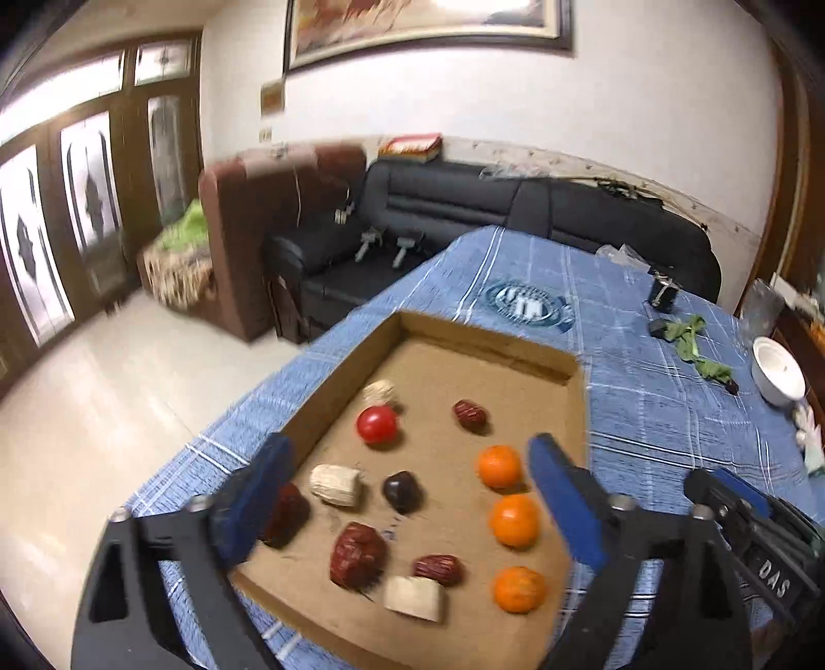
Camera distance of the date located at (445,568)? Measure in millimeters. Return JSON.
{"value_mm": 153}
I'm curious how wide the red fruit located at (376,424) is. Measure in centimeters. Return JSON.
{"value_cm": 3}
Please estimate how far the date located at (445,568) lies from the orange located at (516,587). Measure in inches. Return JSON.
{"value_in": 2}
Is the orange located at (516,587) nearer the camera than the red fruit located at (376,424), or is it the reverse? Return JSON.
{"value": "orange"}
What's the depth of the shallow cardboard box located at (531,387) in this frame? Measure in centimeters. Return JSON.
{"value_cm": 30}
